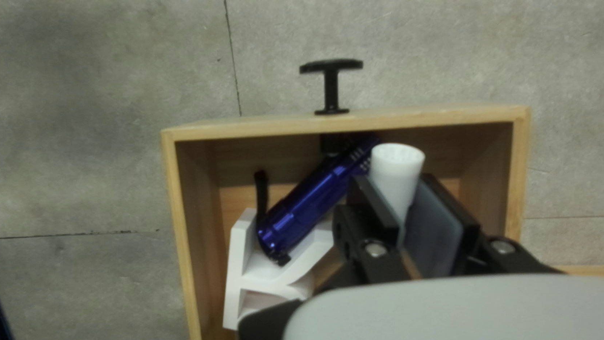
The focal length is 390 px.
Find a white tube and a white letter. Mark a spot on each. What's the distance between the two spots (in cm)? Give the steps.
White tube: at (397, 170), depth ~ 14.2 cm
White letter: at (239, 249), depth ~ 22.7 cm
Offset in the image plane ~ 7.2 cm
Depth offset = 22.7 - 14.2 = 8.5 cm
Straight-line distance = sqrt(offset in the image plane**2 + depth offset**2) = sqrt(7.2**2 + 8.5**2) = 11.1 cm
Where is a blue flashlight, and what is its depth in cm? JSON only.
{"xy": [314, 196], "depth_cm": 21.7}
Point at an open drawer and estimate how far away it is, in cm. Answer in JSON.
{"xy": [344, 123], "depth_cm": 16.9}
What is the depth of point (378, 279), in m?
0.104
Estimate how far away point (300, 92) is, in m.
0.307
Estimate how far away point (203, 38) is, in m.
0.305
